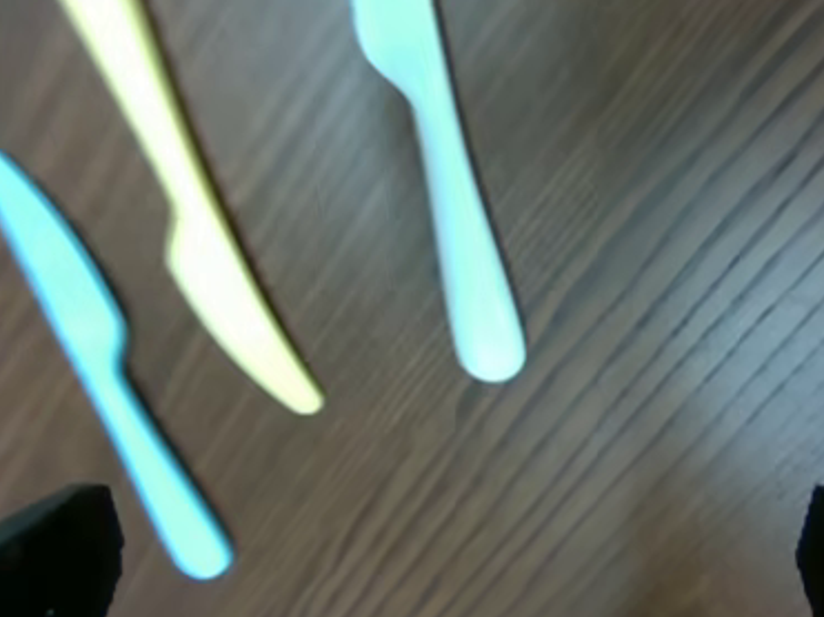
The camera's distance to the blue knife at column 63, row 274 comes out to 23.4 centimetres.
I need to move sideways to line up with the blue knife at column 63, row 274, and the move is 12.6 centimetres left.
